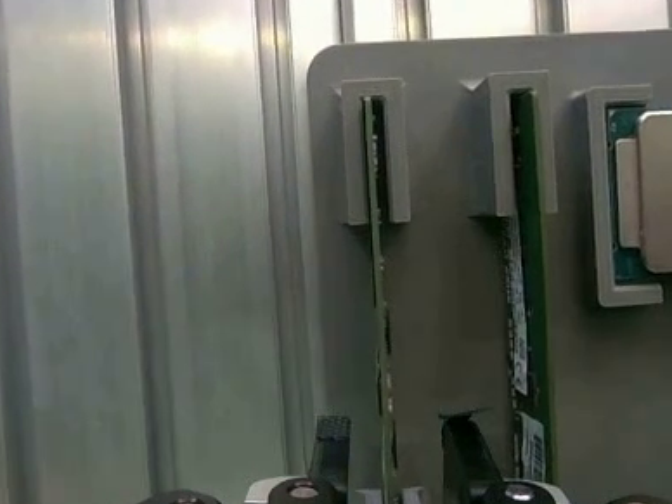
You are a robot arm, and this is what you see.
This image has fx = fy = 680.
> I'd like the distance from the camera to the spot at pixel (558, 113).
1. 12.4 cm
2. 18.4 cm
2. 18.4 cm
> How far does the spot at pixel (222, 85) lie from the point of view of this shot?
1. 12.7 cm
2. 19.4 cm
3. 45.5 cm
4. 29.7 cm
2. 19.4 cm
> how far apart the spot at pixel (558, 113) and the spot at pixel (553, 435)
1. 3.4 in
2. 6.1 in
1. 3.4 in
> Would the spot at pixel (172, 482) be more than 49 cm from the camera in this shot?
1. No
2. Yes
1. No
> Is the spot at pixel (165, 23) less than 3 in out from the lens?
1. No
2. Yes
1. No
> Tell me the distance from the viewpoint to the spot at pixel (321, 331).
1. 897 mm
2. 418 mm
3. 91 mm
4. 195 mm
4. 195 mm
